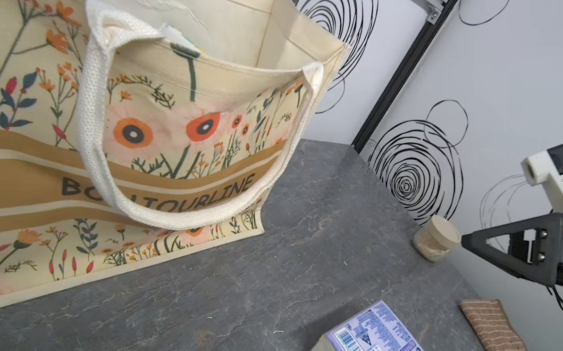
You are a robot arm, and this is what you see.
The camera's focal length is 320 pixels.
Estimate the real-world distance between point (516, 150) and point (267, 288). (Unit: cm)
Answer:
63.3
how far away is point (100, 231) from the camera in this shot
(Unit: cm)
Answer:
35.2
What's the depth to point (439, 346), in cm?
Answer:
50.4
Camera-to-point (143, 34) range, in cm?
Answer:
19.3
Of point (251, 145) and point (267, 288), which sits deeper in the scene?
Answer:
point (267, 288)
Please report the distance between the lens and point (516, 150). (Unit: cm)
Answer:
68.2
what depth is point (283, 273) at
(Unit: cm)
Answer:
48.8
